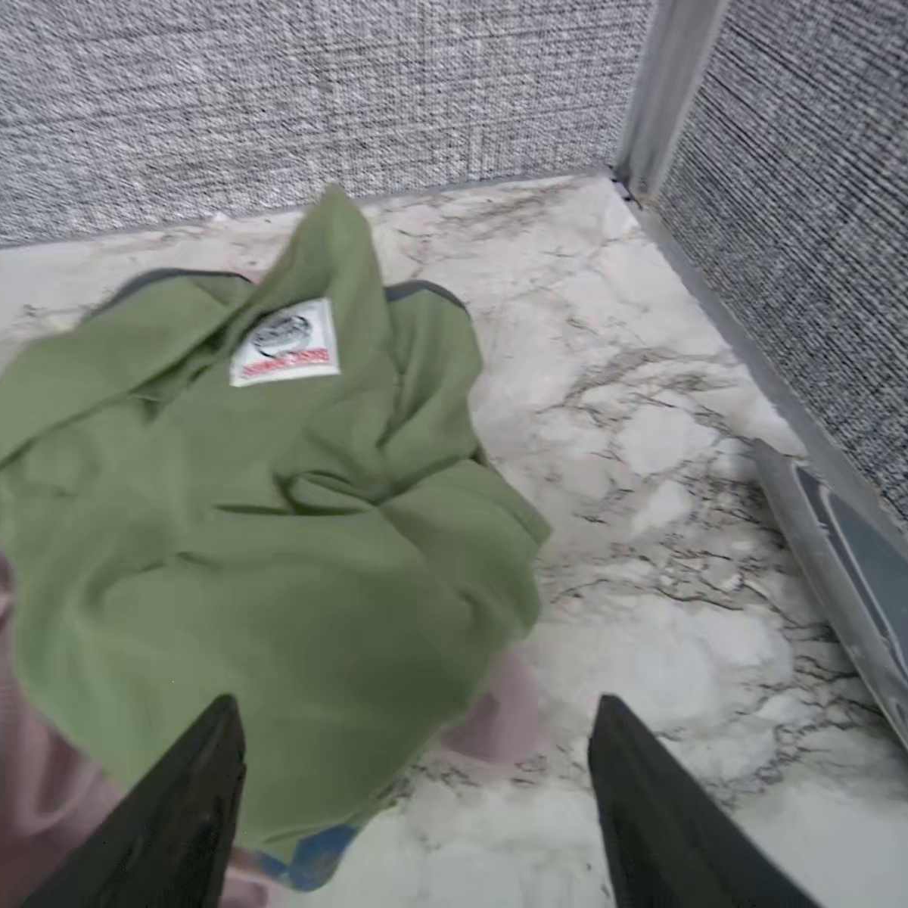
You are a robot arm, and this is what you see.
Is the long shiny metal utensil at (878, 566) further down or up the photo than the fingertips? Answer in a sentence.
In the photo, the long shiny metal utensil at (878, 566) appears further up.
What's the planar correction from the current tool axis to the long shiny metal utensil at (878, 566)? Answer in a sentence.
Shift 20.2 centimetres right and 5.9 centimetres down.
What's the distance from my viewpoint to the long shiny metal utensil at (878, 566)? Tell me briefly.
Approximately 22.1 centimetres.
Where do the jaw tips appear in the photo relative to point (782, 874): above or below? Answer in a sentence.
The jaw tips appear above point (782, 874) in the photo.
